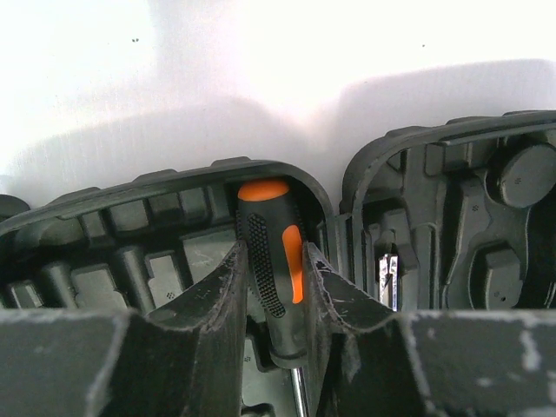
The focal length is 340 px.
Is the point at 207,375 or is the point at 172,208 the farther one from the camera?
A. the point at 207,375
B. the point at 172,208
B
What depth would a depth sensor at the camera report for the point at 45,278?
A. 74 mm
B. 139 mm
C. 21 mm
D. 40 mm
B
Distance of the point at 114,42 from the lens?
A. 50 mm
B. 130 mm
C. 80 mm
B
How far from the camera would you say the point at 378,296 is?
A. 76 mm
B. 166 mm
B
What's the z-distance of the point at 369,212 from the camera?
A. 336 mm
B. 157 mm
B
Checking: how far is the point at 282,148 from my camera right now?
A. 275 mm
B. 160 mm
B
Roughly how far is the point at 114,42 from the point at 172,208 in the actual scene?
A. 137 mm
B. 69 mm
B
